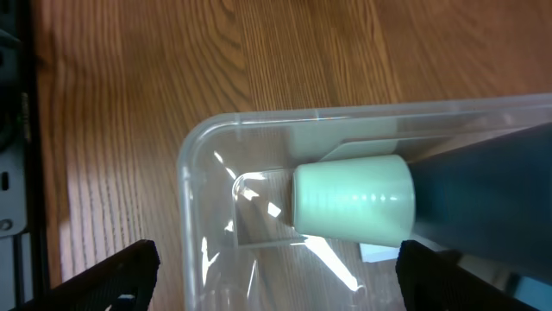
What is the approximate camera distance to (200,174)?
0.148 m

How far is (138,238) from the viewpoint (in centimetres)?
25.8

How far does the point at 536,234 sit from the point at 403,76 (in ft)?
0.708

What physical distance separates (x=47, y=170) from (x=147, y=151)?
0.093 meters

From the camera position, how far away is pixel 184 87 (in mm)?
286

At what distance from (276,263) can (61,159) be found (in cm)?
22.7

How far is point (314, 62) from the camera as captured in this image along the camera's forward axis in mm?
302

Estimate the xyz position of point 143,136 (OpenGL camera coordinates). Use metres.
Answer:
(-0.128, 0.018, -0.274)

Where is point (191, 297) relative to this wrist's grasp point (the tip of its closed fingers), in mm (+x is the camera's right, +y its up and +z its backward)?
(-38, -32, -35)

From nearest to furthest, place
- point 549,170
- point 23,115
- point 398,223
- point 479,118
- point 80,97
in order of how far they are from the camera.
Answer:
point 549,170 → point 479,118 → point 398,223 → point 23,115 → point 80,97

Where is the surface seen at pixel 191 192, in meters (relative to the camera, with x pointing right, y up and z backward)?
(-0.040, -0.018, -0.136)

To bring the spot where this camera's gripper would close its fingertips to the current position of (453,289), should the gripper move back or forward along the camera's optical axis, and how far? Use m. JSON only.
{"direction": "back", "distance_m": 0.029}

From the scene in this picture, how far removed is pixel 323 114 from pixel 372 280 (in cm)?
19.7

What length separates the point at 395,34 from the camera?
31.7cm

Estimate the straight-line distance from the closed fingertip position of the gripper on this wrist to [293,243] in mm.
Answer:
182

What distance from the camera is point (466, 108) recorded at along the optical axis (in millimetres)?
157

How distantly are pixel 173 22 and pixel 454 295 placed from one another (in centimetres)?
32.6

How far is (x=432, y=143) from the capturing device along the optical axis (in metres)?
0.217

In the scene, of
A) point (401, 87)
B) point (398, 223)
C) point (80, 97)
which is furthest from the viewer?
point (401, 87)

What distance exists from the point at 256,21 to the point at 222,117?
0.204 m

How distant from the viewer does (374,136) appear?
0.186 m

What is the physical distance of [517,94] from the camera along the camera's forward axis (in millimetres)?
317

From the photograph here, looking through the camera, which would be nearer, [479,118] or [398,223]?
[479,118]

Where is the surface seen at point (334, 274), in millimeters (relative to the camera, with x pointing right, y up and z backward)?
(58, -114, -266)

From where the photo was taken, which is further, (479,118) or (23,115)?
(23,115)

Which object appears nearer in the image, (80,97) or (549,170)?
(549,170)

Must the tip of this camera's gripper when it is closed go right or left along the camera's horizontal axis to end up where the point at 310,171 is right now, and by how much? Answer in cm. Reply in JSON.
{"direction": "right", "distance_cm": 3.0}
